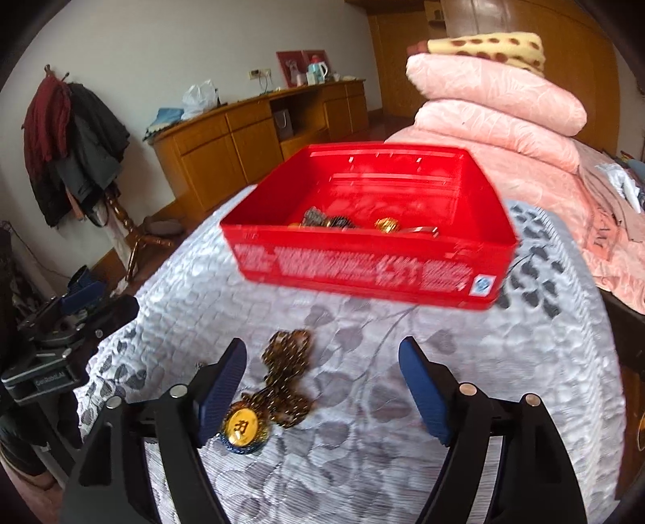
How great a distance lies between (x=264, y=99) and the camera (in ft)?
4.632

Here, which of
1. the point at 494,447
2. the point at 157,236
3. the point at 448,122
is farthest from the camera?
the point at 157,236

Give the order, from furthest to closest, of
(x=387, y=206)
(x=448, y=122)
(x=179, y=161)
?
(x=179, y=161)
(x=448, y=122)
(x=387, y=206)

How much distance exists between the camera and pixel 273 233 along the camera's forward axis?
0.186 meters

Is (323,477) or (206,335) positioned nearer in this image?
(323,477)

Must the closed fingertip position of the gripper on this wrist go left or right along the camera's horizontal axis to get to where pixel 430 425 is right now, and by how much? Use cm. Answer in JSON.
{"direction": "right", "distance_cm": 3.7}

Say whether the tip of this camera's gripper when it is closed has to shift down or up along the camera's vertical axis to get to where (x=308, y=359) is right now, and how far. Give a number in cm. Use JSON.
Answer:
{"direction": "down", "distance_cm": 2.6}

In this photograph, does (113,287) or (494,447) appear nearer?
(494,447)

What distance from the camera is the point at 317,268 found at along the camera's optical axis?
0.199m

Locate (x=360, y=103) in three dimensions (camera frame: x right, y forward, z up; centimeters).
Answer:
(41.5, 223.4, 188.5)

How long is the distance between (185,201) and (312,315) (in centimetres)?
172.1

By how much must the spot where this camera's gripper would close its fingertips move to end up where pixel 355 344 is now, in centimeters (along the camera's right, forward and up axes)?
(2.4, 5.0, -1.6)

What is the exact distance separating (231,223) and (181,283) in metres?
0.113

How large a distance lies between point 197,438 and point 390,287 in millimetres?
166

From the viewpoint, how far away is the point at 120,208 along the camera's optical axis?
1078 millimetres

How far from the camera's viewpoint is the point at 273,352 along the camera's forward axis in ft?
0.558

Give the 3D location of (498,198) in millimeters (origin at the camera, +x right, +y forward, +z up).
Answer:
(154, 170, 68)

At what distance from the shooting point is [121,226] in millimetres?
1179

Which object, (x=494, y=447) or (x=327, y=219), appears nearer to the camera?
(x=494, y=447)

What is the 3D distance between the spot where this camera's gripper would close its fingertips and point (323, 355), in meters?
0.054

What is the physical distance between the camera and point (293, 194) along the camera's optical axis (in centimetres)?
32.6

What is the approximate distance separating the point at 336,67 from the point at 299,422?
11.363ft

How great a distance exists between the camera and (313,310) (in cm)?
20.9

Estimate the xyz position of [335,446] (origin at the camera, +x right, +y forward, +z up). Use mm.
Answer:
(8, 128, -107)

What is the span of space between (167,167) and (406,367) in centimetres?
185.1

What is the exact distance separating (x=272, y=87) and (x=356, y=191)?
7.526 ft

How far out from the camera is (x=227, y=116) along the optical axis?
1.276 metres
